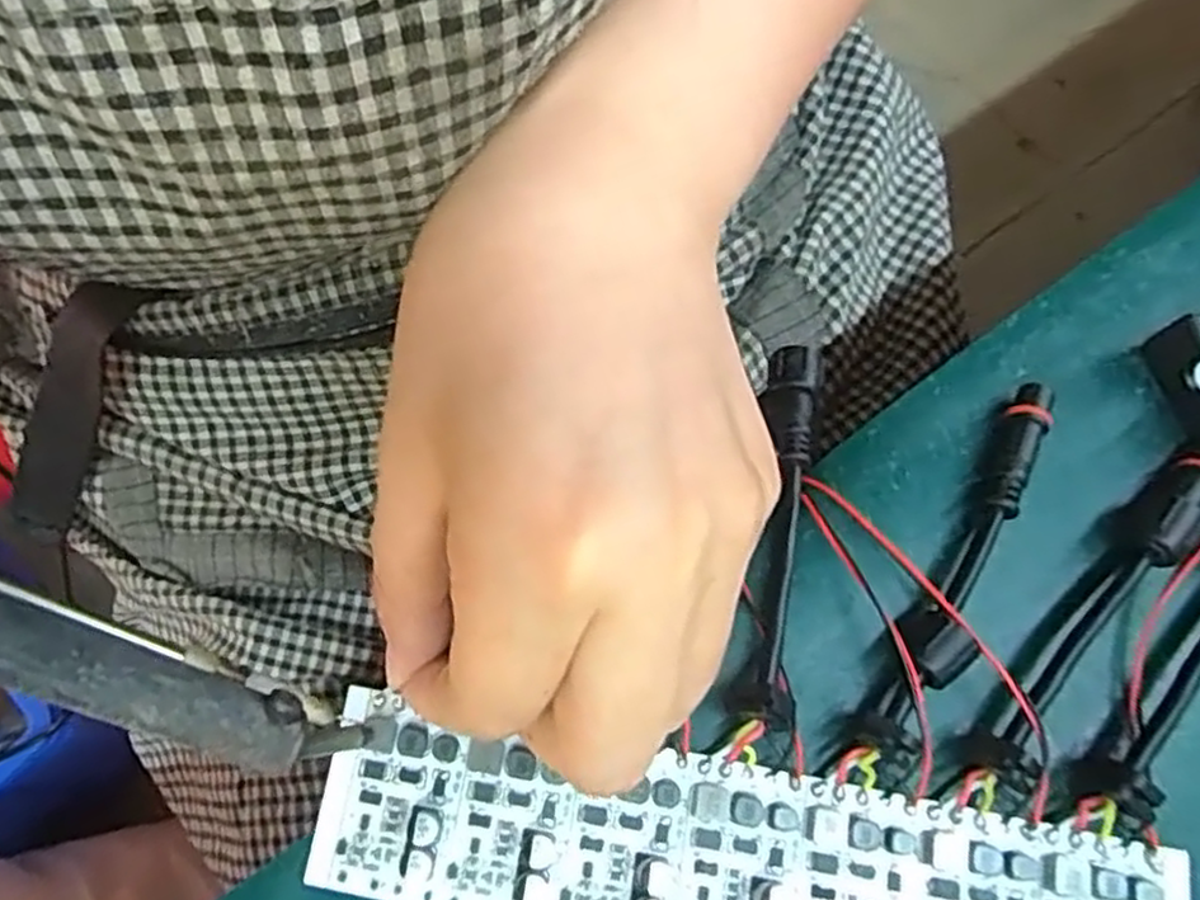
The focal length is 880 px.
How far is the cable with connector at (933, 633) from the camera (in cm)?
19.4
